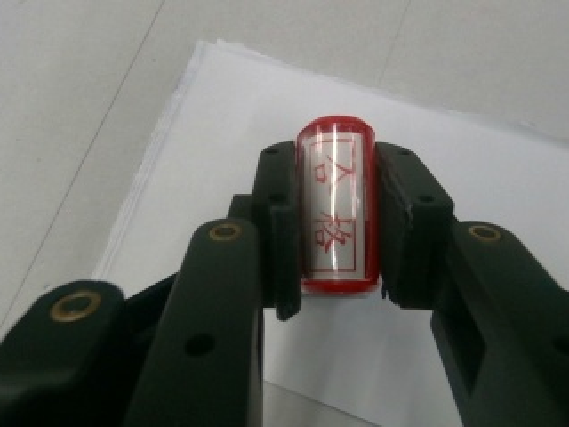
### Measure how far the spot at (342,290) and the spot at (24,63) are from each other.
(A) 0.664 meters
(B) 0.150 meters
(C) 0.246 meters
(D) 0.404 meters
(B)

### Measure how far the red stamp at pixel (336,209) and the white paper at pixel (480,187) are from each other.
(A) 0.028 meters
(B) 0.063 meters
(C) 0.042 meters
(B)

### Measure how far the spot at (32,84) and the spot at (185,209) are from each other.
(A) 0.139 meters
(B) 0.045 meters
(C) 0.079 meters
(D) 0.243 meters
(C)

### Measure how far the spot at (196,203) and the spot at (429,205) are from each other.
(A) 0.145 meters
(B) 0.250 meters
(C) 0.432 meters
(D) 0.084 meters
(D)

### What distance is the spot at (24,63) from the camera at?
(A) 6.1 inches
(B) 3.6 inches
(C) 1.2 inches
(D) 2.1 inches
(A)

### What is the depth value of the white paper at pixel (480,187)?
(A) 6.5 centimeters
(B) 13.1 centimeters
(B)

